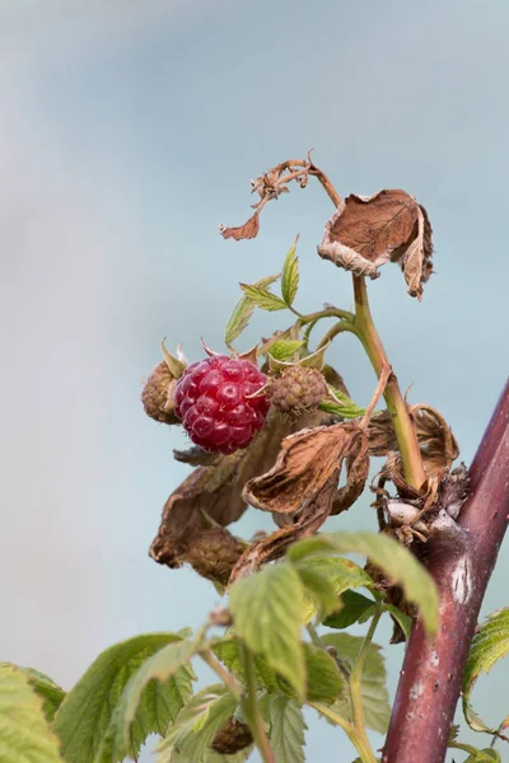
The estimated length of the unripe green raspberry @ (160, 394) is 1.2 centimeters.
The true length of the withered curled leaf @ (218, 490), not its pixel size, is 4.8 centimeters.
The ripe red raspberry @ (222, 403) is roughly 1.9 centimeters across.
